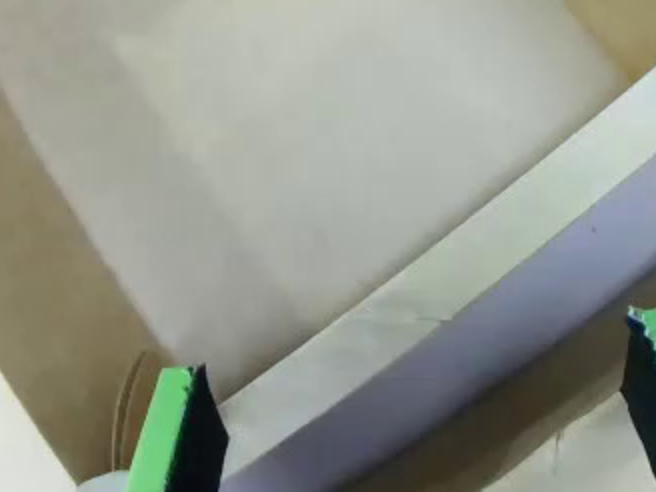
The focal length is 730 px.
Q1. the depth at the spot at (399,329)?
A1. 14.8 cm, roughly.

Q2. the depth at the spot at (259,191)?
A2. 24.4 cm, roughly.

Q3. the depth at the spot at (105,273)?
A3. 25.3 cm, roughly.

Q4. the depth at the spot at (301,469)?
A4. 24.4 cm, roughly.

